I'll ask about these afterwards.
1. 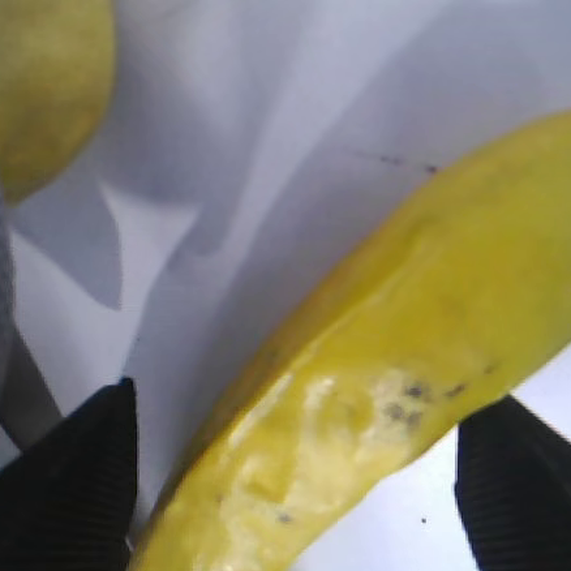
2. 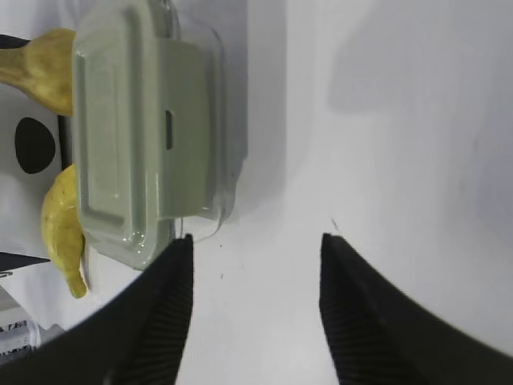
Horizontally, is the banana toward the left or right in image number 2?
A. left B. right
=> A
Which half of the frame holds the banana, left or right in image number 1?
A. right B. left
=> A
